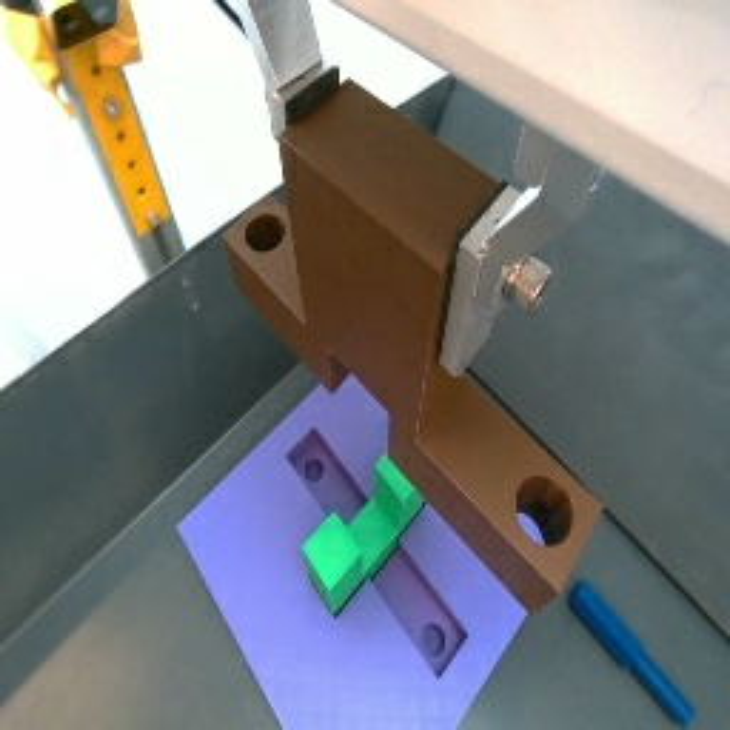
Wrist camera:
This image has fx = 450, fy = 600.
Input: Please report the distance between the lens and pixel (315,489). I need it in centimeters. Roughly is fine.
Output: I'd say 40 cm.
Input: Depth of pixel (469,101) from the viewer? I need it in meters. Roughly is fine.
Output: Looks like 0.48 m.
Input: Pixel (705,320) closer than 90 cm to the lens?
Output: Yes
